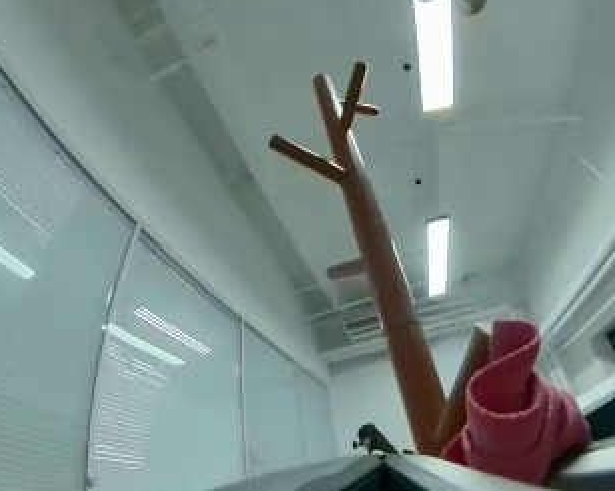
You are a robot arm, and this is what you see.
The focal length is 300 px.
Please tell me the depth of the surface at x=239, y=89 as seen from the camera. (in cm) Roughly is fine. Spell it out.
One hundred eighty-eight centimetres.
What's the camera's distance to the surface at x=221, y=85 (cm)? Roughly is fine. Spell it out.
One hundred eighty-four centimetres.
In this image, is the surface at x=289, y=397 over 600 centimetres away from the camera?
No.
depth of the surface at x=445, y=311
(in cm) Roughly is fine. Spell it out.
Three hundred twenty-five centimetres.
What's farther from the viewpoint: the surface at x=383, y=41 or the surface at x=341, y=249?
The surface at x=341, y=249.
